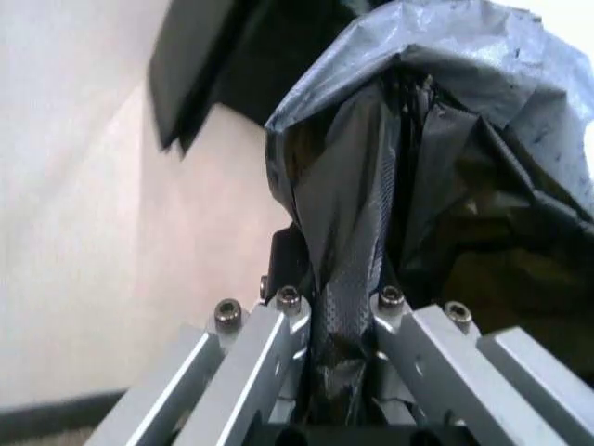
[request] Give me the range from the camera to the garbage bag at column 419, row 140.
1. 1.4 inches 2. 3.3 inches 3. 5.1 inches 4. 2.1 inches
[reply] 3
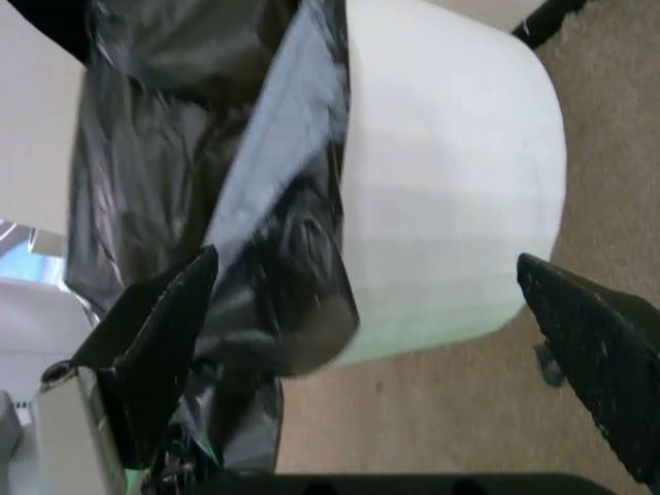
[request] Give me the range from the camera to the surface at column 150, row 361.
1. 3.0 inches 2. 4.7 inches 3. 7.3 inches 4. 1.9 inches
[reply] 1
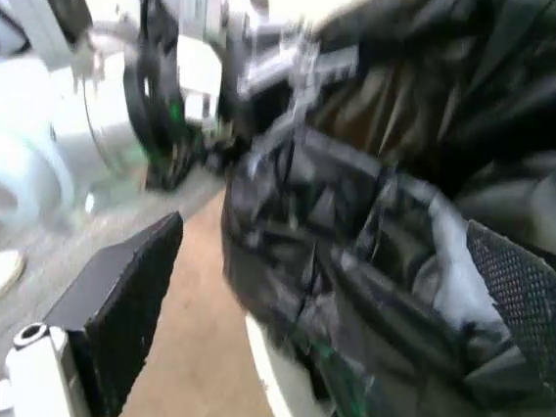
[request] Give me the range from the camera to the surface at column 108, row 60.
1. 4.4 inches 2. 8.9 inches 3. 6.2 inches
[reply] 2
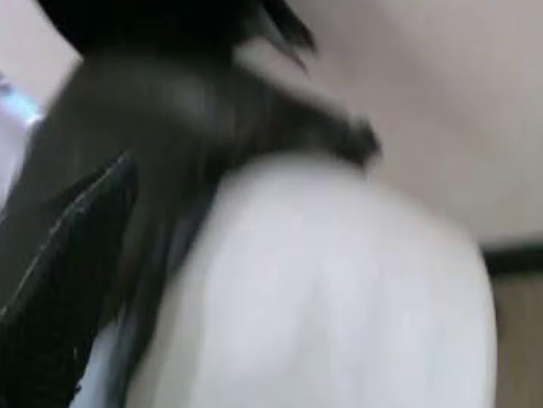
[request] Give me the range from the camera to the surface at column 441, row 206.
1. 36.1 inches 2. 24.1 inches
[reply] 2
